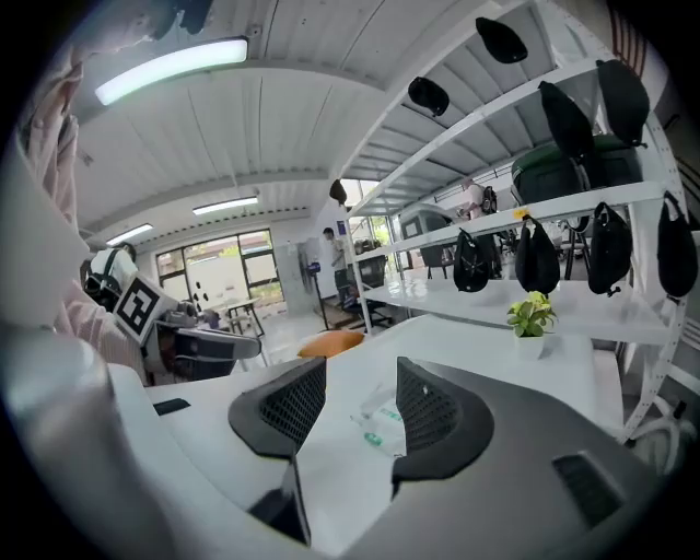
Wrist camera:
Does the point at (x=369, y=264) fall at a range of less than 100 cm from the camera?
no

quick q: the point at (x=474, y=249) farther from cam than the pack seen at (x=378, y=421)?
yes

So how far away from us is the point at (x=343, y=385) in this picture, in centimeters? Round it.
About 38 cm.

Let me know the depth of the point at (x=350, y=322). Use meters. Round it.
I'd estimate 2.62 m.

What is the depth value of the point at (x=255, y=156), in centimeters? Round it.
About 184 cm.

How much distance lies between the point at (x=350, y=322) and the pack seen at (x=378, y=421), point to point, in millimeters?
Straight line: 2440 mm.

